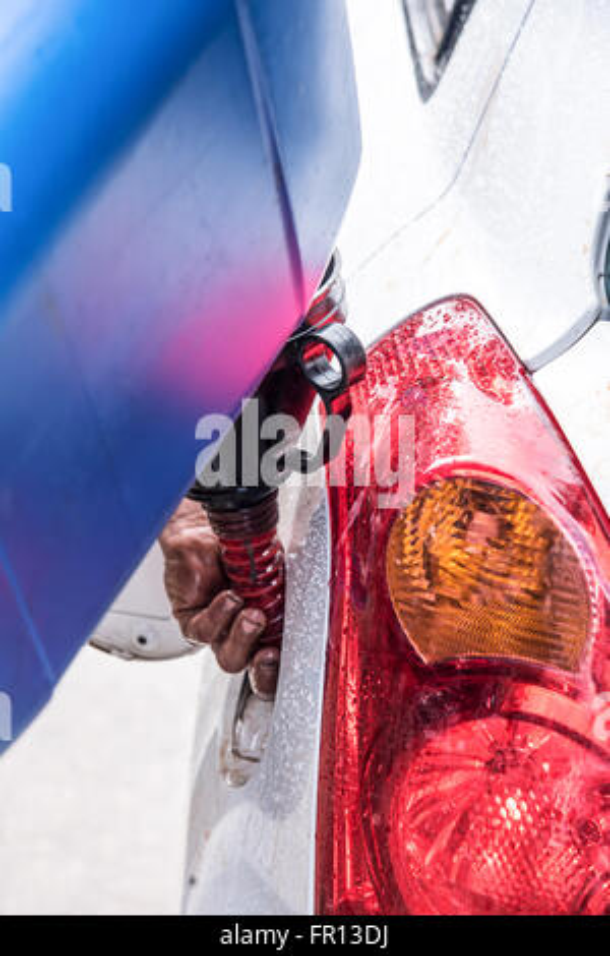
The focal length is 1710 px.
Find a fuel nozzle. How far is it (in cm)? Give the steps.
Position in the image: (251, 450)
Edges: (234, 588), (336, 255)
Size in pixels = sqrt((336 - 234)^2 + (588 - 255)^2) = 348 px
True size ≈ 20.4 cm
Depth = focal length * true size / size in pixels = 1710 * 20.4 / 348 = 100.2 cm
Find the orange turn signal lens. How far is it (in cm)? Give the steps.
Position in the image: (486, 578)
Edges: (397, 519), (584, 641)
Size in pixels = sqrt((584 - 397)^2 + (641 - 519)^2) = 223 px
True size ≈ 11.9 cm
Depth = focal length * true size / size in pixels = 1710 * 11.9 / 223 = 91.3 cm
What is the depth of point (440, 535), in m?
0.920
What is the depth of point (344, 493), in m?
0.989
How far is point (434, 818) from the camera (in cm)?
90.1
